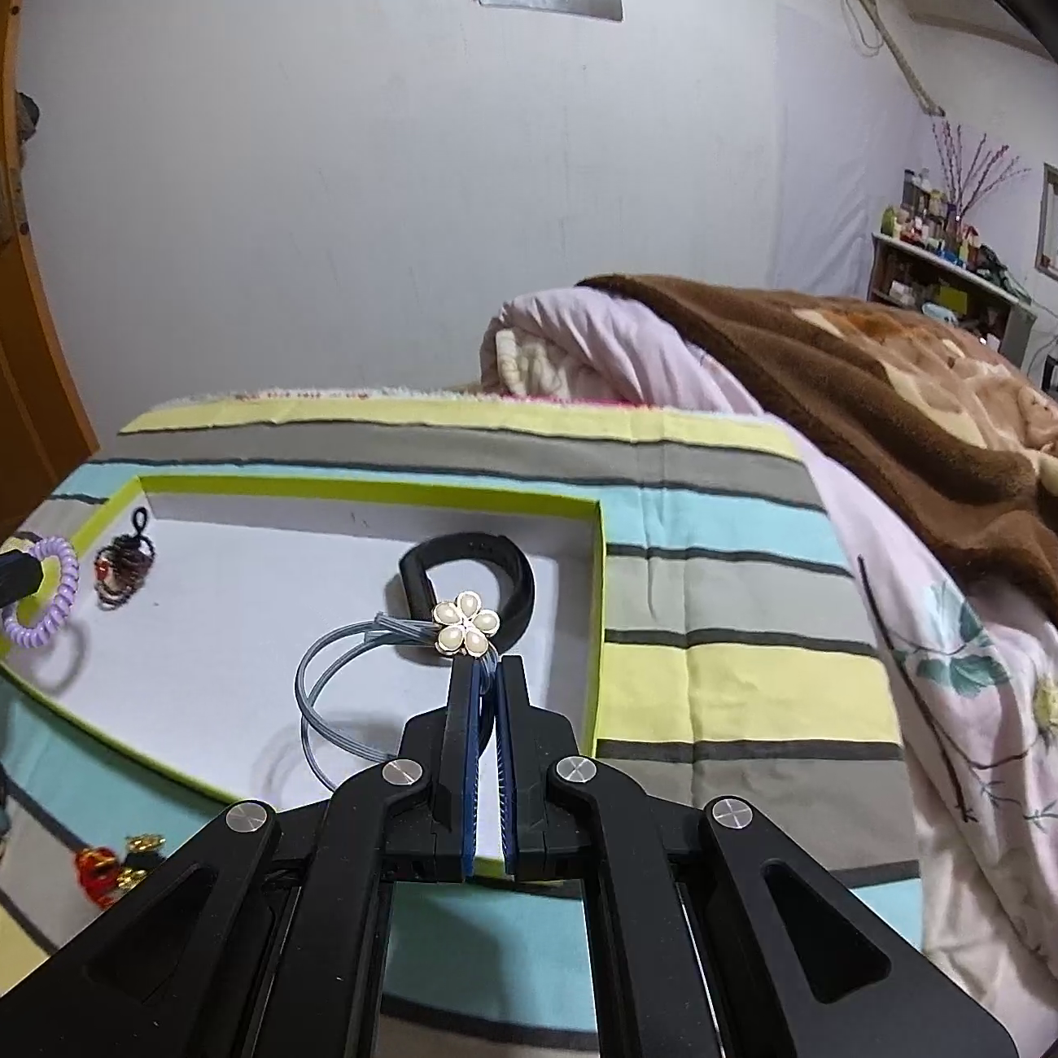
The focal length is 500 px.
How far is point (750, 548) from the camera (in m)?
0.224
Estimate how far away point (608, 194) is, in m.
1.068
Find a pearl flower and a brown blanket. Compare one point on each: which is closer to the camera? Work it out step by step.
Pearl flower: pixel (469, 626), depth ≈ 13.3 cm
Brown blanket: pixel (880, 376), depth ≈ 42.8 cm
Compare the depths: 13.3 < 42.8
Answer: pearl flower
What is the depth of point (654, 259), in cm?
122.6
